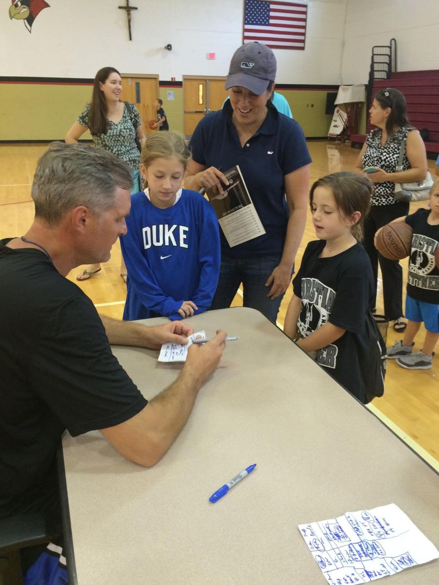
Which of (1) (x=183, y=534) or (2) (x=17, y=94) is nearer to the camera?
(1) (x=183, y=534)

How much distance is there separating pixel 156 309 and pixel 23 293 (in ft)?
3.33

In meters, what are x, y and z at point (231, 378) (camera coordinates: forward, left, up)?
(1.54, -0.04, -0.30)

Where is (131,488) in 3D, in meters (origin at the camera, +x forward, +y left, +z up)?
(1.09, 0.21, -0.48)

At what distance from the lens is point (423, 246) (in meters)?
2.89

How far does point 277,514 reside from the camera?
1021 millimetres

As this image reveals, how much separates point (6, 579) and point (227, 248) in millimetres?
1684

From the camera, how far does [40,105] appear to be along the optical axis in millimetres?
13797

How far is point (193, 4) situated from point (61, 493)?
1596 cm

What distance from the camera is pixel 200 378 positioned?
1.45 metres

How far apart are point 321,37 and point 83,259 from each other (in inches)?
696

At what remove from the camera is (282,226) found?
7.70 feet

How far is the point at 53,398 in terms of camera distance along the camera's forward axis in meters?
1.10

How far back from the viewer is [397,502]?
1.06 meters

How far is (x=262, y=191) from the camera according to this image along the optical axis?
2.24 metres

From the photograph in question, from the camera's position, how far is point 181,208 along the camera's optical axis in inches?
84.4

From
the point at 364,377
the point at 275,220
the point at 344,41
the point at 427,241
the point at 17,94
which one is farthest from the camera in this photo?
the point at 344,41

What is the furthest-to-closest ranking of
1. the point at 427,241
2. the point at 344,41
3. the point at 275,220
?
the point at 344,41 > the point at 427,241 > the point at 275,220

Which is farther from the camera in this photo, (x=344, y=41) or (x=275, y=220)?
(x=344, y=41)

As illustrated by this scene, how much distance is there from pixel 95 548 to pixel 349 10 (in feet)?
62.0

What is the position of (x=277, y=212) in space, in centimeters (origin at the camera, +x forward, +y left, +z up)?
(231, -30, 41)

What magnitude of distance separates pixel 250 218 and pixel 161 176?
0.50 m
